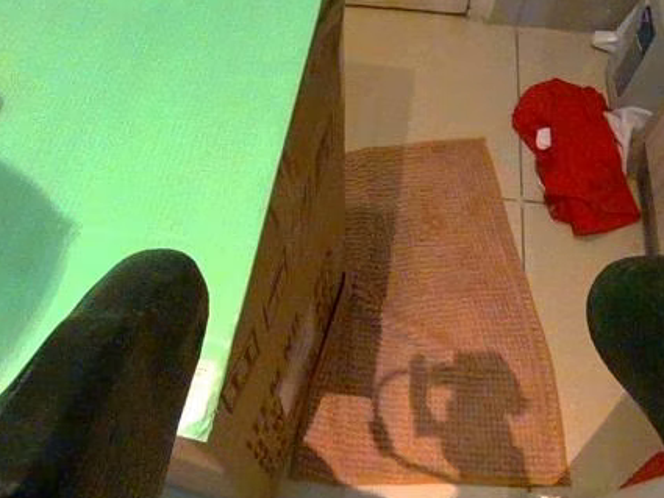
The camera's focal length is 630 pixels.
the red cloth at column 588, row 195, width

118 millimetres

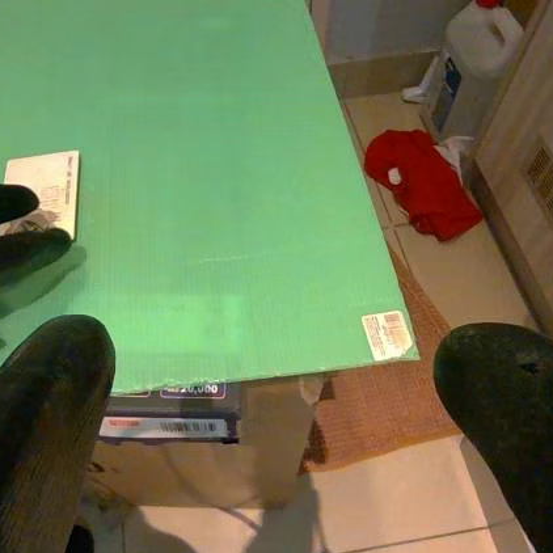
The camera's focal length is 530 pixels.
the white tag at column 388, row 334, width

23 millimetres

